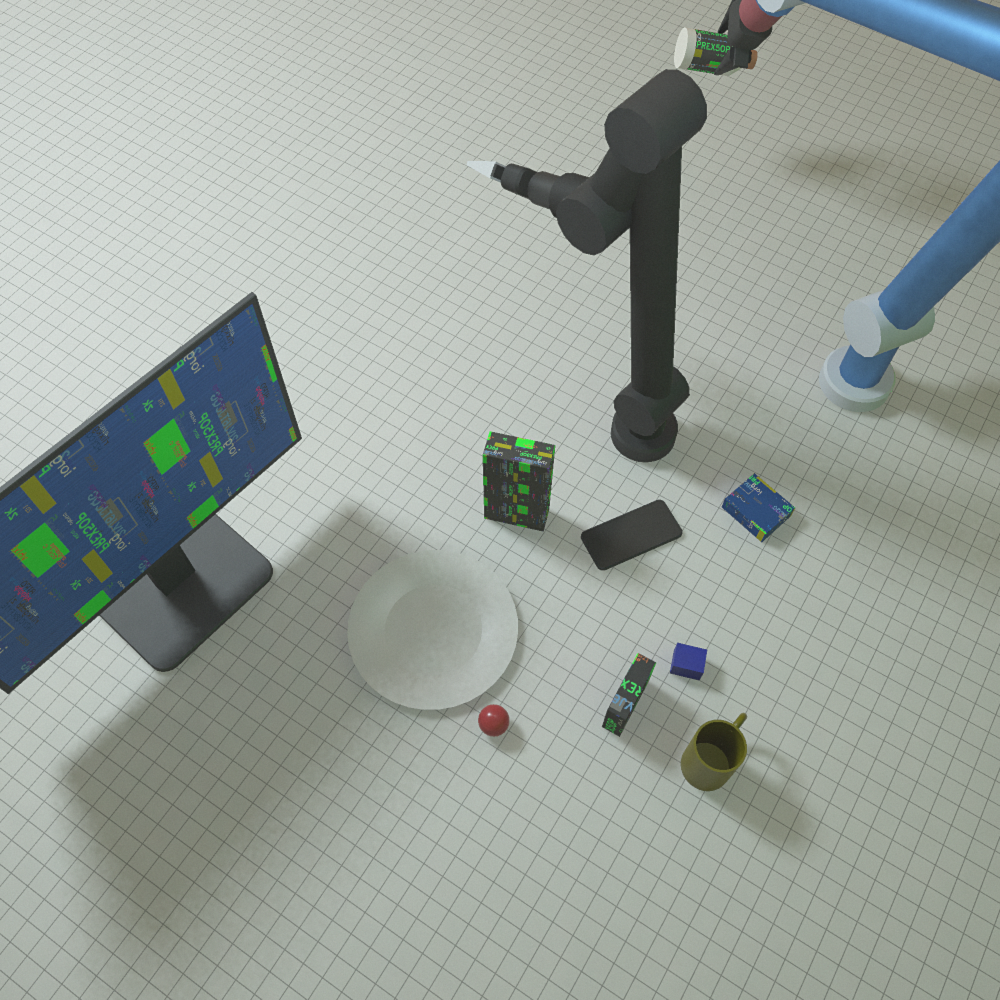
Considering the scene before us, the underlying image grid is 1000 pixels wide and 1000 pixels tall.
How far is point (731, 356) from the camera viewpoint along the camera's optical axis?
1663 mm

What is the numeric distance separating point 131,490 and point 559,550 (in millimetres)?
611

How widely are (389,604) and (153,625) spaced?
1.103 feet

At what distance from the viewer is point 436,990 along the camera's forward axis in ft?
3.938

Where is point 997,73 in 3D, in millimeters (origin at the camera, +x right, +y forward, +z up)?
(552, 1103, 473)

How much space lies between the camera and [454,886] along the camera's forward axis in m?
1.258

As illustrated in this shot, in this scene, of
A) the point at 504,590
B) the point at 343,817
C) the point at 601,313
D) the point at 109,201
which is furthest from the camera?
the point at 109,201

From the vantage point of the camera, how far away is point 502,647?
1399 mm

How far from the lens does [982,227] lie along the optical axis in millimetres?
1211

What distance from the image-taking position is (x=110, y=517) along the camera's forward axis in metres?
1.212

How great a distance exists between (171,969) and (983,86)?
2.107 meters

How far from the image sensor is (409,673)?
1388 millimetres

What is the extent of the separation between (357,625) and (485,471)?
0.286m

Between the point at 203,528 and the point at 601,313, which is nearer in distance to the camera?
the point at 203,528

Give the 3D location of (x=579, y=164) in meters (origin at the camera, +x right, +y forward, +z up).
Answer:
(0.151, 1.882, 0.635)

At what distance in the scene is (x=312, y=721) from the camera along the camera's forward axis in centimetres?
136.0

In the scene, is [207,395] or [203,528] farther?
[203,528]
